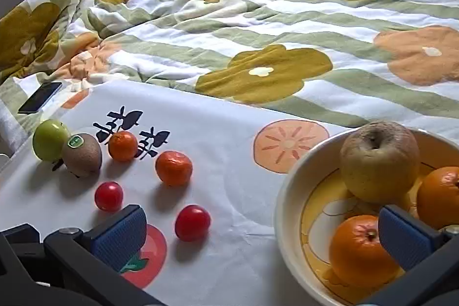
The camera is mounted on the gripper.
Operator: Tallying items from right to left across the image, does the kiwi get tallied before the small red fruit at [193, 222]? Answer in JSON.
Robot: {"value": "no"}
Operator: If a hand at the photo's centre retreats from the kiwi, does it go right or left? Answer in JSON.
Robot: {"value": "right"}
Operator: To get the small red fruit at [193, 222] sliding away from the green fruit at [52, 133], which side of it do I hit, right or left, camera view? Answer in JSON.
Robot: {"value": "left"}
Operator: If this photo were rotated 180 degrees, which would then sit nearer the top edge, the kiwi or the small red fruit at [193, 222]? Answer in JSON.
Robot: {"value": "the small red fruit"}
